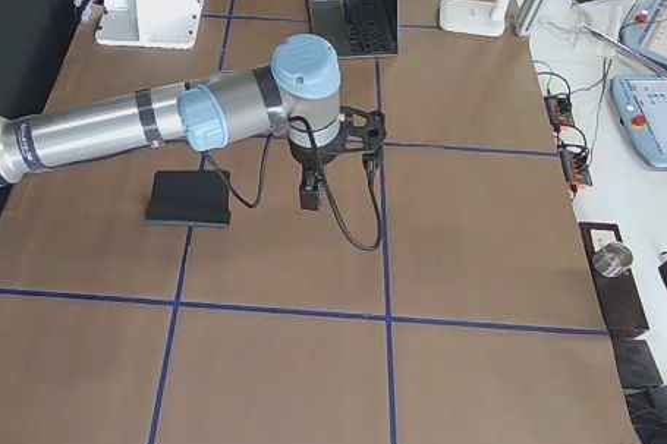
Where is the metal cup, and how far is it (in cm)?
(614, 258), 108.6 cm
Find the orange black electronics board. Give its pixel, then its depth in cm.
(575, 160), 128.9 cm
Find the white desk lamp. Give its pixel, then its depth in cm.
(471, 16), 144.7 cm
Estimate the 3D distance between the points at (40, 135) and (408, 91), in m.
0.888
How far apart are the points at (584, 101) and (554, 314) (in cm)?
68.3
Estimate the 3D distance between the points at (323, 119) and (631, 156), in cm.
106.5
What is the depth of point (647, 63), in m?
1.511
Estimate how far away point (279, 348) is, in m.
0.977
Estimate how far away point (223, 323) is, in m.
1.003
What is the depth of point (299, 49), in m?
0.612
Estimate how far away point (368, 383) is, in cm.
94.2
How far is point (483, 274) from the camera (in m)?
1.058
